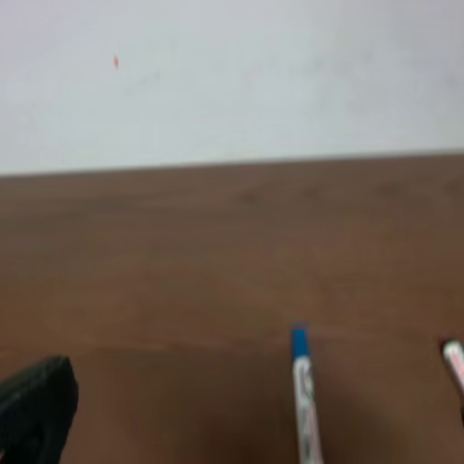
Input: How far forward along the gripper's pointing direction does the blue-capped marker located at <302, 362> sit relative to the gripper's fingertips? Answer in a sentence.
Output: The forward distance from the fingertips along the approach axis to the blue-capped marker located at <302, 362> is 21.2 centimeters.
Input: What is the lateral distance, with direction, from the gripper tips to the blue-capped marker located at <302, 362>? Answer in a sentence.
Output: To line the gripper up with the blue-capped marker located at <302, 362>, it needs to move 3.2 centimeters to the right.
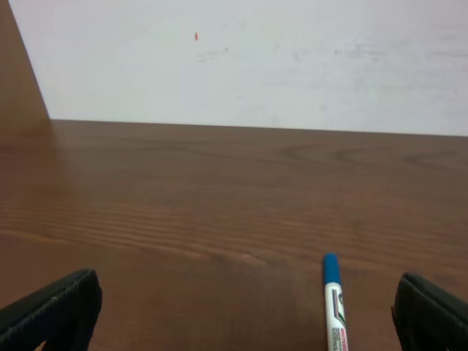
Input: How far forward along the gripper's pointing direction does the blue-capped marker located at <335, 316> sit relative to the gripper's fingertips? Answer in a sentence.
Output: The forward distance from the fingertips along the approach axis to the blue-capped marker located at <335, 316> is 10.5 centimeters.
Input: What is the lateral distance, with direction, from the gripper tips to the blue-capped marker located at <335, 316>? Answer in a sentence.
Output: To line the gripper up with the blue-capped marker located at <335, 316>, it needs to move 7.3 centimeters to the right.
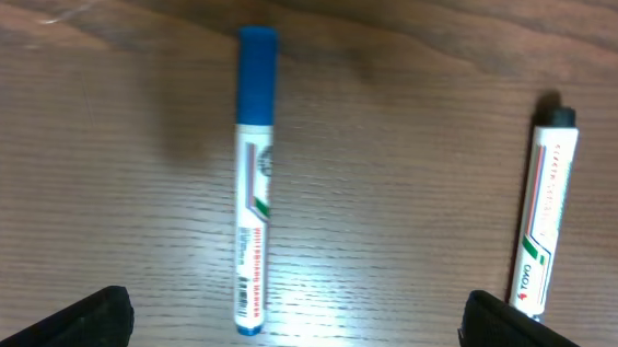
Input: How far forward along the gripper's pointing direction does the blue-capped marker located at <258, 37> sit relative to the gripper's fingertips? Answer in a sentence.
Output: The forward distance from the fingertips along the approach axis to the blue-capped marker located at <258, 37> is 8.0 centimeters.
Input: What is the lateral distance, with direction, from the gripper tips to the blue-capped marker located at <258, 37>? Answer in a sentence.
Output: To line the gripper up with the blue-capped marker located at <258, 37>, it needs to move 1.3 centimeters to the left.
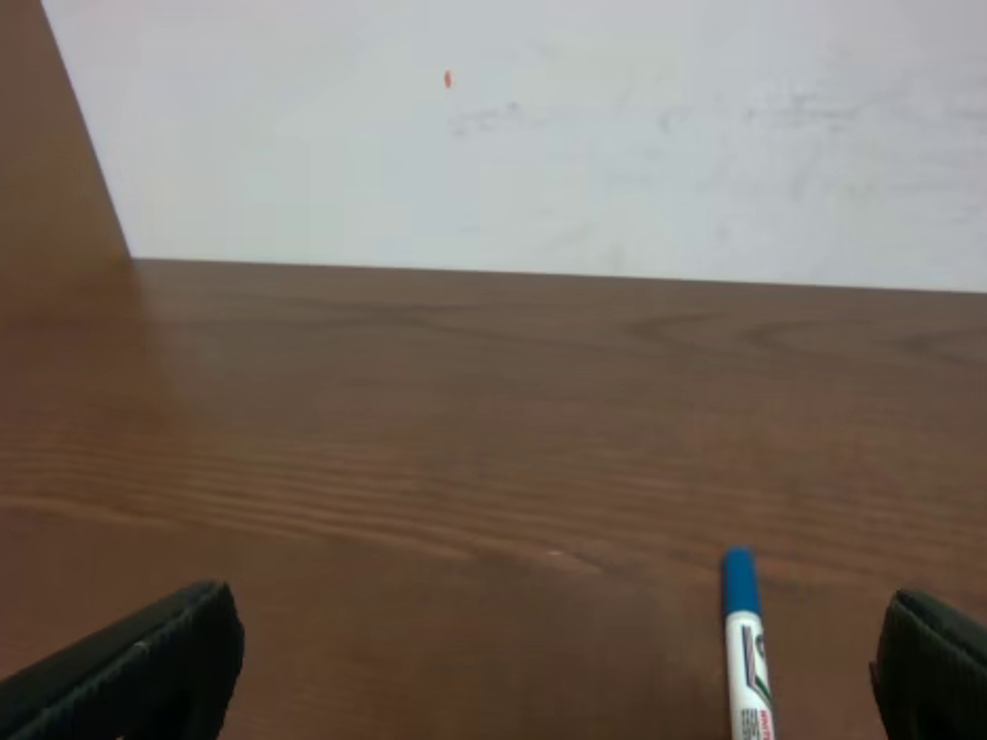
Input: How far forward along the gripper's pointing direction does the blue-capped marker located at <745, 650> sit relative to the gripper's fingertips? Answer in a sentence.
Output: The forward distance from the fingertips along the approach axis to the blue-capped marker located at <745, 650> is 12.0 centimeters.
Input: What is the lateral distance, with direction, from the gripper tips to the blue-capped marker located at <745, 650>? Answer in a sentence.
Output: To line the gripper up with the blue-capped marker located at <745, 650>, it needs to move 7.5 centimeters to the right.
